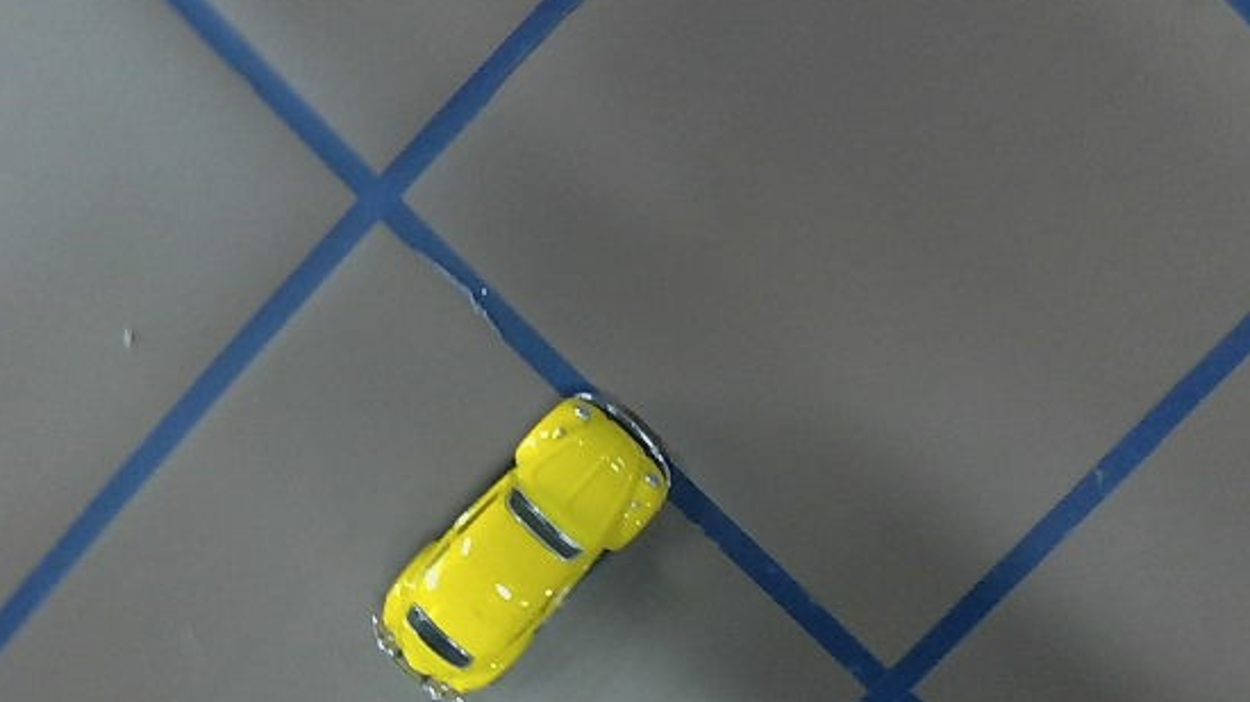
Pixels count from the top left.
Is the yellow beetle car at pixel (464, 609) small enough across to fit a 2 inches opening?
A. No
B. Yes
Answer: B
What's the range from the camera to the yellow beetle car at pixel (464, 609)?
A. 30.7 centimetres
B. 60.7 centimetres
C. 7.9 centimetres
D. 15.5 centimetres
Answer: A
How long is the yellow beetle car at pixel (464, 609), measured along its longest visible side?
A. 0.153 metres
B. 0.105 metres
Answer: B
